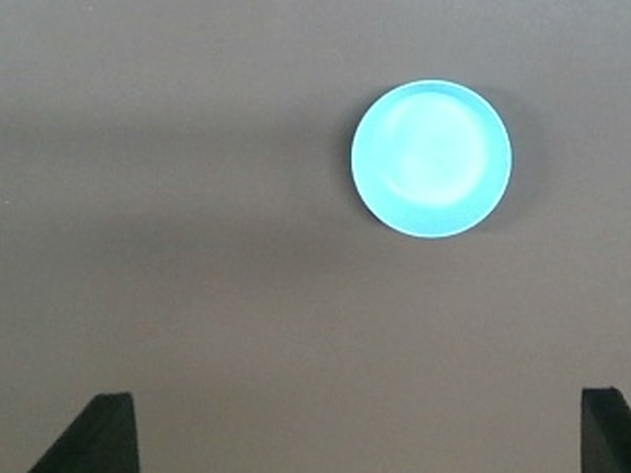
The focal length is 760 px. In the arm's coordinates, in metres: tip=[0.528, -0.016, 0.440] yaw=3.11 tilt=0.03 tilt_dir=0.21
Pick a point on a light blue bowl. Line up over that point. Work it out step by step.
Light blue bowl: pixel (432, 155)
Spot straight below the gripper: (408, 134)
Offset right in the image ≈ 0.020 m
Offset up in the image ≈ -0.016 m
Image right, in the arm's axes = (cos(yaw), sin(yaw)) = (cos(3.11), sin(3.11)) = (-1.000, 0.032)
Image up, in the arm's axes = (-sin(yaw), cos(yaw)) = (-0.032, -1.000)
Move = offset right × image right + offset up × image up = 0.020 × (-1.000, 0.032) + (-0.016) × (-0.032, -1.000) = (-0.019, 0.017) m
Target = tip + move = (0.528, -0.016) + (-0.019, 0.017) = (0.509, 0.001) m
Length of the move = √((-0.019)² + 0.017²) = 0.025 m
Lined up before moving (within 0.02 m)? 0.025 ≥ 0.02, so no
